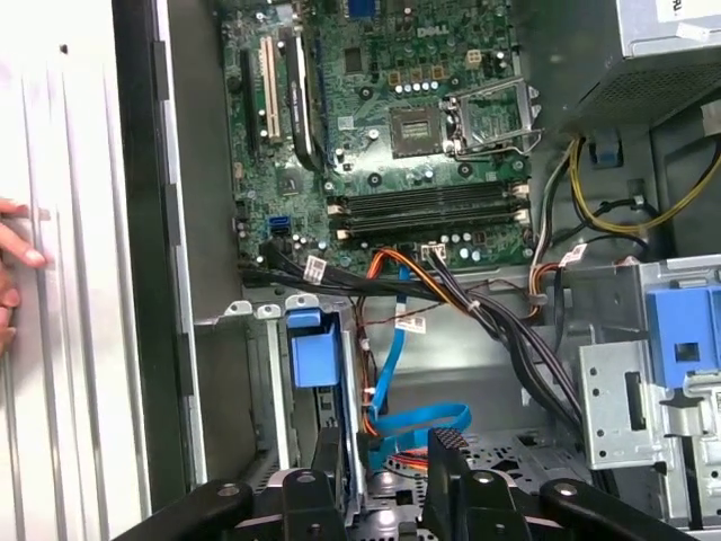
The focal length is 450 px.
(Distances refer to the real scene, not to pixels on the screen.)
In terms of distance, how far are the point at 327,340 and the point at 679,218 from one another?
0.960 feet

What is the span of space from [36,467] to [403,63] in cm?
49.2

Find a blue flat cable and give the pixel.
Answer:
(411, 418)

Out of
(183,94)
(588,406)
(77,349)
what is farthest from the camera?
(77,349)

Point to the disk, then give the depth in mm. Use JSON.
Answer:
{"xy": [313, 355], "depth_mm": 234}

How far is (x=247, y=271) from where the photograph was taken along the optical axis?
343mm

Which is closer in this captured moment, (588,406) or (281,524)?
(281,524)

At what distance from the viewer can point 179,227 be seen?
0.230 meters

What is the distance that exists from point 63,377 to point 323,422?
0.309 meters

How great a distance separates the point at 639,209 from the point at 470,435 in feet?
0.778

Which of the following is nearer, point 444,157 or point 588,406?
point 588,406

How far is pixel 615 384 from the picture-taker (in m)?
0.219

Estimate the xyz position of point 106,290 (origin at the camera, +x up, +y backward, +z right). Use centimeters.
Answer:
(-1.2, -40.9, -23.3)

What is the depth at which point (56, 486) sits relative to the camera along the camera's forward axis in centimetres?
40.6

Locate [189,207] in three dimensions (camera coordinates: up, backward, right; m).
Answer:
(0.045, -0.287, -0.109)

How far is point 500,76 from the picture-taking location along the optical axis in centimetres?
37.2

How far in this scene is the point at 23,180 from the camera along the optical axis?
41.7 centimetres

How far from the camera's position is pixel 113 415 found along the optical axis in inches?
15.94

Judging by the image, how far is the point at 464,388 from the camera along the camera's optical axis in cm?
38.5
